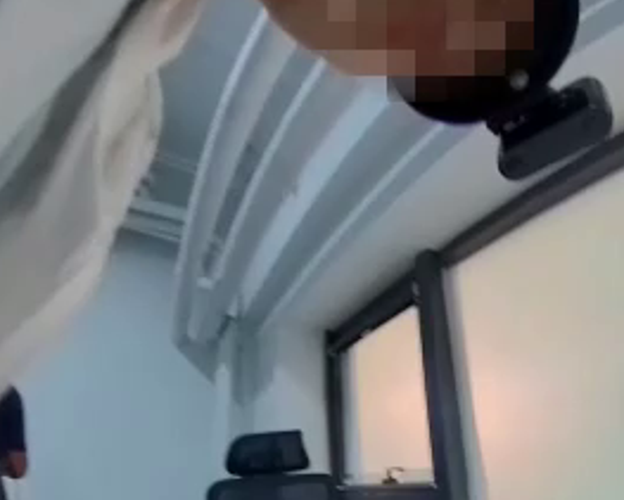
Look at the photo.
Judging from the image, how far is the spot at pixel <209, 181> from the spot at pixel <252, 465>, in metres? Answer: 1.10 metres
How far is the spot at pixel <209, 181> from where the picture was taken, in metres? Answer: 1.60 metres
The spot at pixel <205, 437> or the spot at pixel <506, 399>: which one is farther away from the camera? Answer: the spot at pixel <205, 437>
